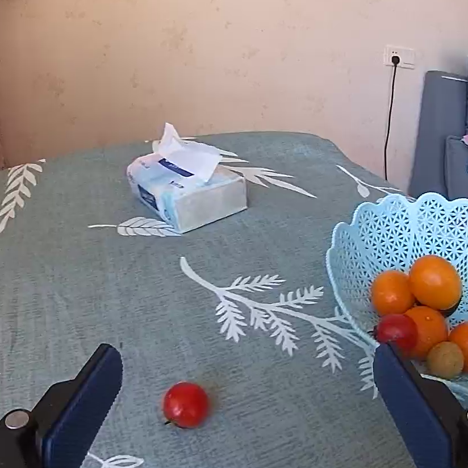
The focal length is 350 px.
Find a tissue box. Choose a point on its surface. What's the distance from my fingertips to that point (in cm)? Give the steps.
Where the fingertips would meet: at (246, 341), depth ≈ 13.1 cm
Tissue box: at (186, 201), depth ≈ 34.9 cm
Ahead = object depth - fingertip depth = 34.9 - 13.1 = 21.8 cm
Right of the fingertips ≈ -6.1 cm
Down from the fingertips ≈ -8.3 cm
Distance = √(ahead² + right² + down²) = √(21.8² + (-6.1)² + (-8.3)²) = 24.1 cm
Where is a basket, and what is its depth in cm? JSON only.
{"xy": [391, 232], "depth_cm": 31.5}
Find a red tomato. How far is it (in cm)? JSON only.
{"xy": [186, 404], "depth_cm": 18.5}
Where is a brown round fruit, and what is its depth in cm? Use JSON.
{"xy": [444, 358], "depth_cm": 19.1}
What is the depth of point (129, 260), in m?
0.321
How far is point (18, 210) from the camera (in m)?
0.394
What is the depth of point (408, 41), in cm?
120.0
